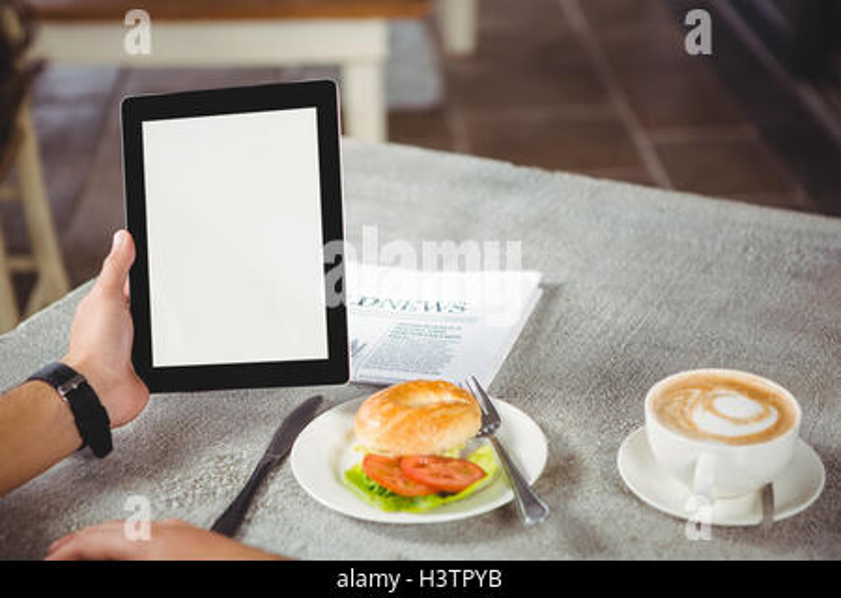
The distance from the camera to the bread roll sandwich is 1.21 m.
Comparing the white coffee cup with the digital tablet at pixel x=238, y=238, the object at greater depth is the digital tablet.
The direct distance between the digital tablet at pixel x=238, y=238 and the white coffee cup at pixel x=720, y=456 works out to 0.45 m.
